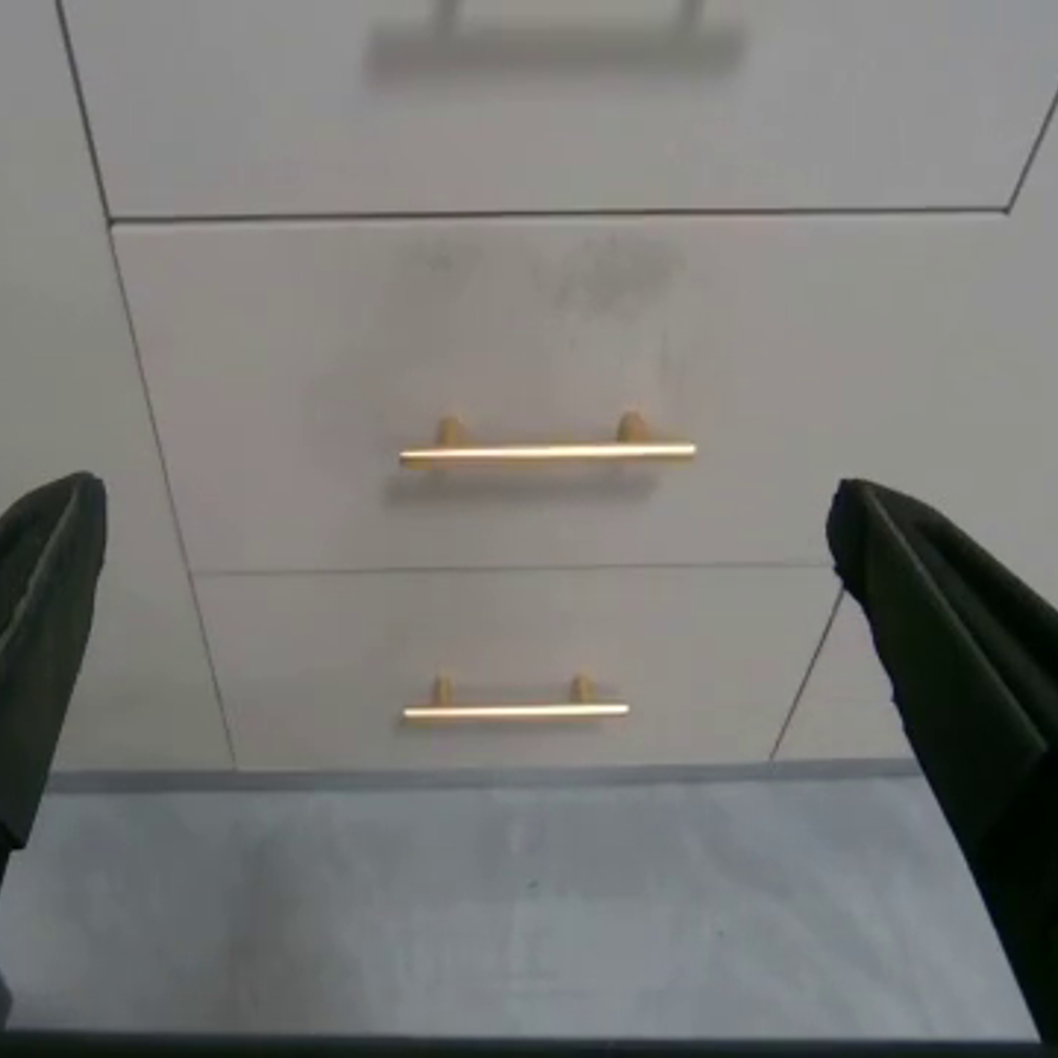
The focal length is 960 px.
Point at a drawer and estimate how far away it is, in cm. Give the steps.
Position in the image: (280, 107)
Edges: (86, 108), (1047, 108)
Span in pixels = 1047 - 86 = 961 px
Real span ≈ 38.0 cm
Distance from the camera = focal length · real span / span in pixels = 960 · 38.0 / 961 = 38.0 cm
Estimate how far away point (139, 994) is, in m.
0.692
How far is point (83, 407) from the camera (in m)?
0.478
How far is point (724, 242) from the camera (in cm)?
41.6
